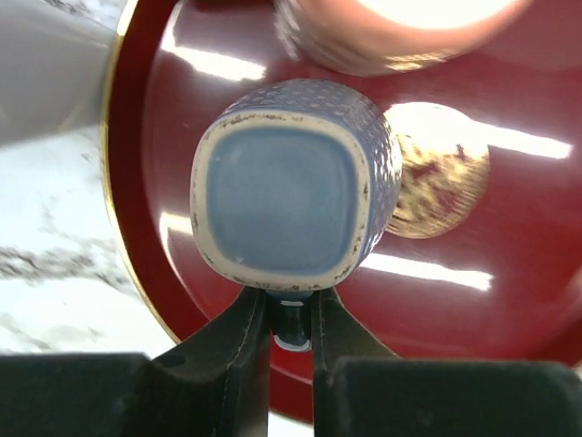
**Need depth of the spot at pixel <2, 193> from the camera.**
The camera is 216 mm from the spot at pixel <2, 193>.

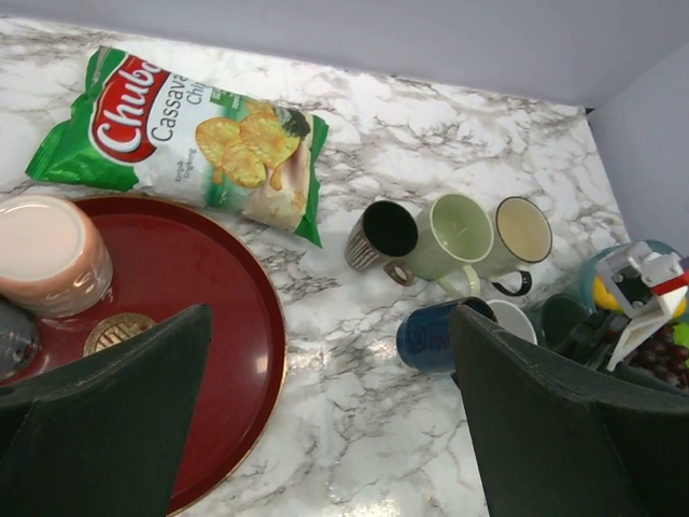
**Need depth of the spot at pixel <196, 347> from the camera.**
The camera is 137 mm from the spot at pixel <196, 347>.

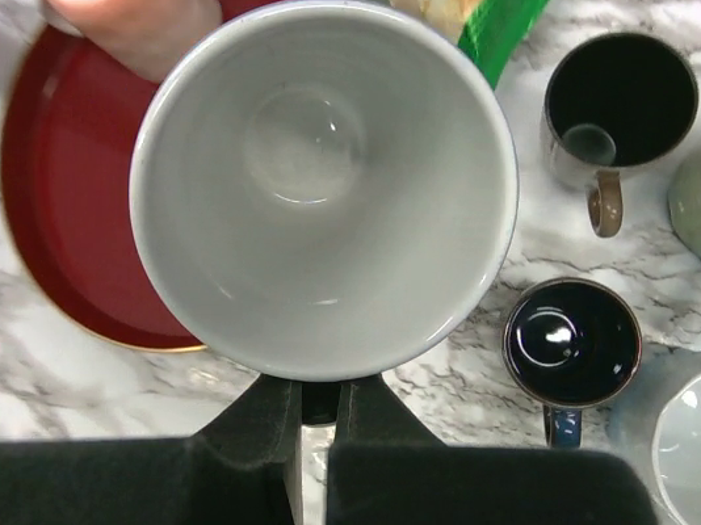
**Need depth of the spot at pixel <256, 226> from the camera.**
The camera is 134 mm from the spot at pixel <256, 226>.

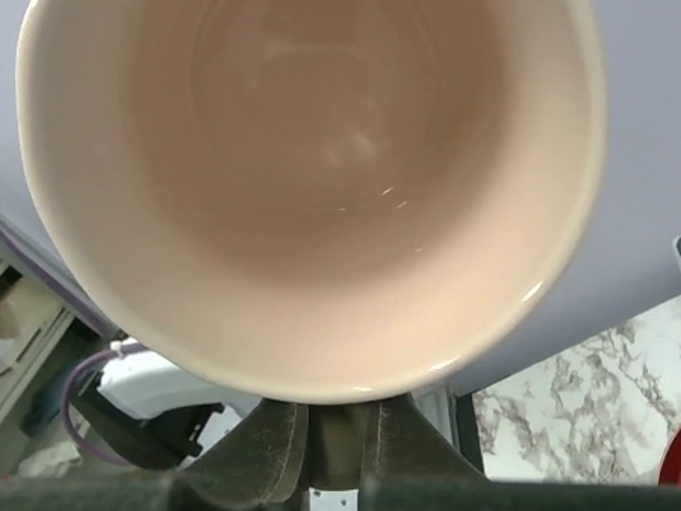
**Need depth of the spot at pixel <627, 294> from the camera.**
The camera is 769 mm from the spot at pixel <627, 294>.

